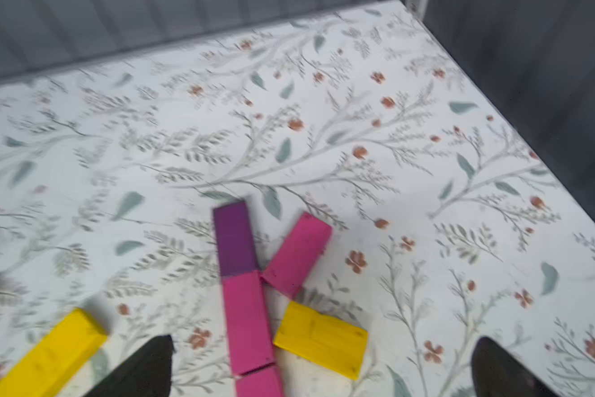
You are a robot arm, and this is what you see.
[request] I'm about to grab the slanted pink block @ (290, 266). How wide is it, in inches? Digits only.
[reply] 1.2
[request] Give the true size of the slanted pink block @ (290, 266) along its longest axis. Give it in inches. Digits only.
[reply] 2.4
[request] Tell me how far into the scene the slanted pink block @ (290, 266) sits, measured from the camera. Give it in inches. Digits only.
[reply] 9.2
